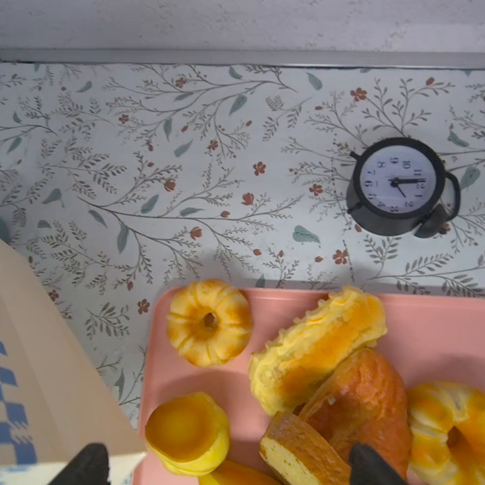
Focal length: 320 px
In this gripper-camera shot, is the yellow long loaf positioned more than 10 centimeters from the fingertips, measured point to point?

yes

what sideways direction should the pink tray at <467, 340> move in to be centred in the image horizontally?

left

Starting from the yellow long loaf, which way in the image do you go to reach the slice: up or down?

down

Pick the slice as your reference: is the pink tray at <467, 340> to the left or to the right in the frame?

right

